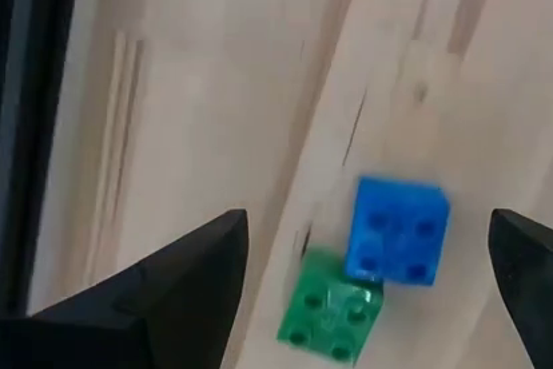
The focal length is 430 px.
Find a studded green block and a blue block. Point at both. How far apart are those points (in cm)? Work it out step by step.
Studded green block: at (335, 304), depth ≈ 15.2 cm
Blue block: at (401, 214), depth ≈ 14.2 cm
Difference across the image ≈ 3.9 cm
Depth difference = 15.2 − 14.2 = 1.0 cm
Total distance = √(difference across the image² + depth difference²) = √(3.9² + 1.0²) = 4.0 cm
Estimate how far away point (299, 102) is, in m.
0.16
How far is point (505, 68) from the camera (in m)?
0.15
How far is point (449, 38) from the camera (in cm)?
14.9
